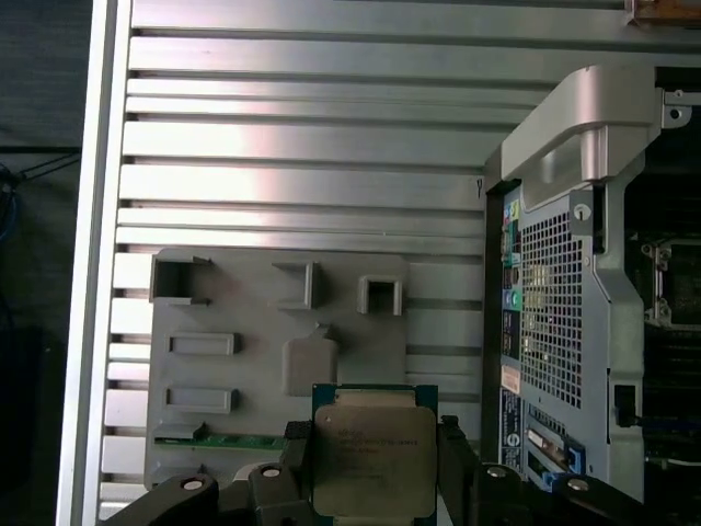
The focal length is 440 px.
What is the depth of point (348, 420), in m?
0.15
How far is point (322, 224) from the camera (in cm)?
37.6
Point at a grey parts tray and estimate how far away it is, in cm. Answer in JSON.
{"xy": [254, 326], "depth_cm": 36.4}
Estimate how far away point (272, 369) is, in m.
0.36
